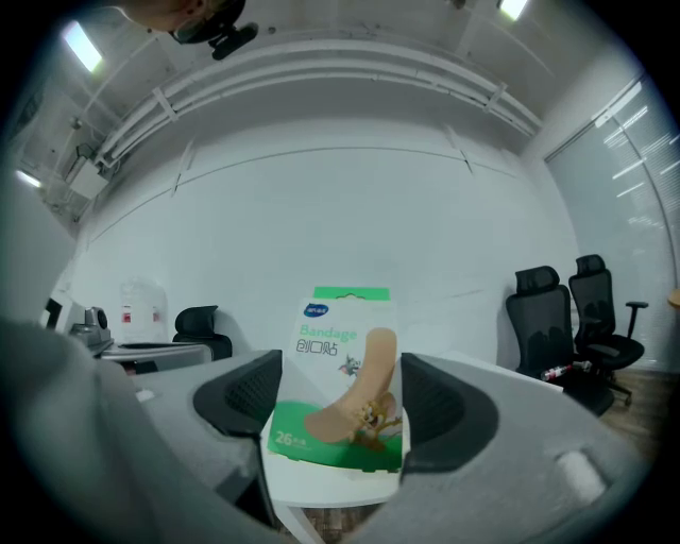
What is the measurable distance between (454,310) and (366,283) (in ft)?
1.86

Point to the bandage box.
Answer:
(341, 381)

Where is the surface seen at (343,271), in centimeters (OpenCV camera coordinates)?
(1.3, 0.1, 83.6)

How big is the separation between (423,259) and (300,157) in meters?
1.05

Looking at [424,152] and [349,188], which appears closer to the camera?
[349,188]

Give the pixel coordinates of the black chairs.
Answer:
(551,309)

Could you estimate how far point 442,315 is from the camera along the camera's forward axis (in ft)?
2.68

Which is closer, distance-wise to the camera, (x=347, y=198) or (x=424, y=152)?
(x=347, y=198)

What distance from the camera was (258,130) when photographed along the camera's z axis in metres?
1.02

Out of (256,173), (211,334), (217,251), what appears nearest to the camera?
(211,334)

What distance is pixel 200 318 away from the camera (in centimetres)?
63.1

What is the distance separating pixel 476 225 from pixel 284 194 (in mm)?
1336

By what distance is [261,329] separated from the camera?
0.76m

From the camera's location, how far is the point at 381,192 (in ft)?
3.06

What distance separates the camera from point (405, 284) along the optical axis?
83.8 cm

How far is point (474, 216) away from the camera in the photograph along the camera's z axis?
94.9 centimetres

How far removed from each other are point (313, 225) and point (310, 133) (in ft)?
2.77

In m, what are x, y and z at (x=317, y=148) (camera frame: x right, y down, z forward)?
(-0.173, -0.886, 0.981)

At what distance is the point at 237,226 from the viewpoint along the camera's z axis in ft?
2.79
